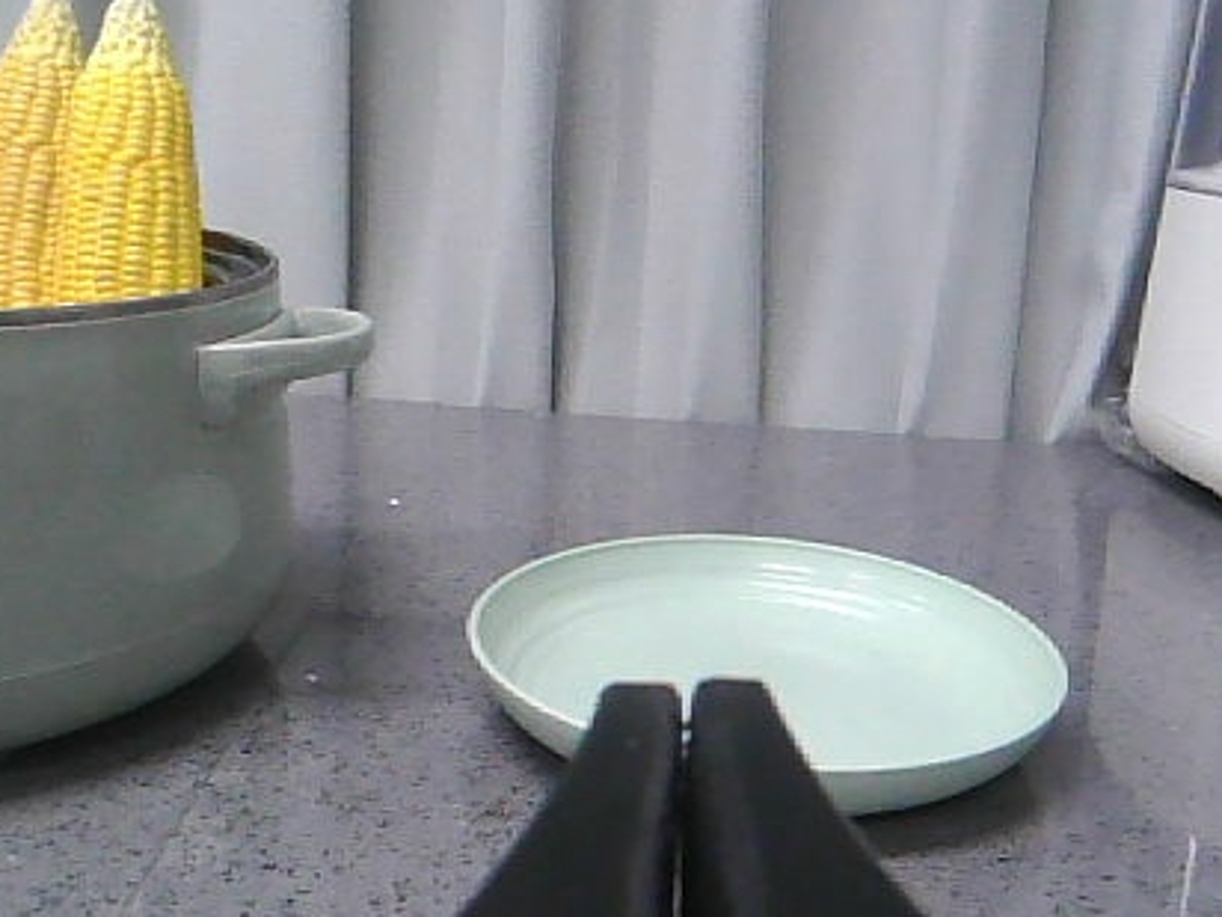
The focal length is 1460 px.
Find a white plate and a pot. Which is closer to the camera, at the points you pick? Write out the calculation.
White plate: at (912, 684), depth ≈ 50.3 cm
Pot: at (16, 514), depth ≈ 39.1 cm
Depths: 39.1 < 50.3
Answer: pot
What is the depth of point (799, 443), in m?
0.848
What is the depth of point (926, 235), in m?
0.877
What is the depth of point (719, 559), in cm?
58.2
